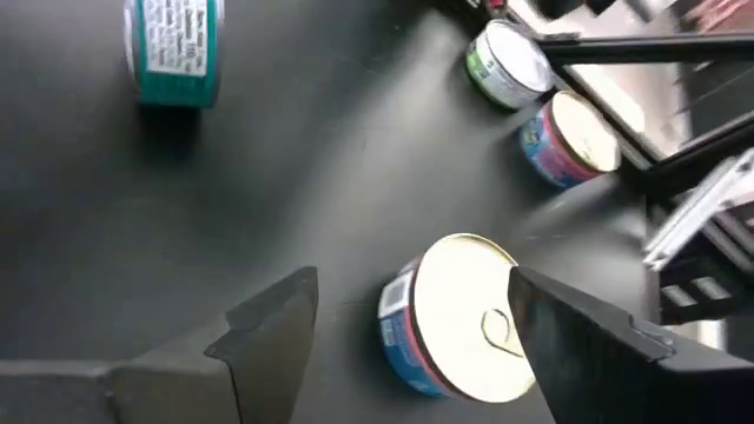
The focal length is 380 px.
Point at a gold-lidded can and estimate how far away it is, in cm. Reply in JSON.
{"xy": [463, 317], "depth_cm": 19.0}
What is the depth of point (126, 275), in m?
0.162
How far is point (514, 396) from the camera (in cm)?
18.2
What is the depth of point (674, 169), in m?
0.418
